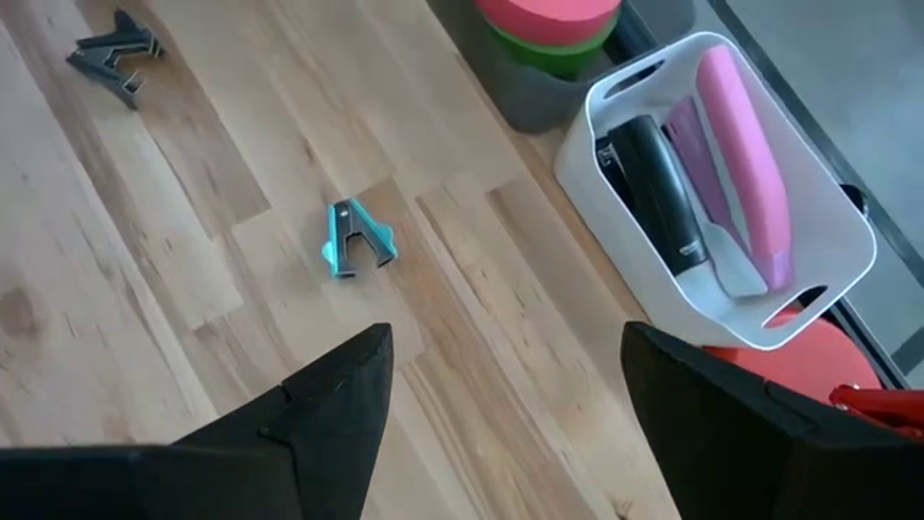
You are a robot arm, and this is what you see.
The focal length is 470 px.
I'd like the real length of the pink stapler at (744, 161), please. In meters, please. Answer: 0.172 meters
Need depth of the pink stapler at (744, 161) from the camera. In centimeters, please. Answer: 31.6 centimeters
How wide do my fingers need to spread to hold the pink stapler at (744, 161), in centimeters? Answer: 3.1 centimeters
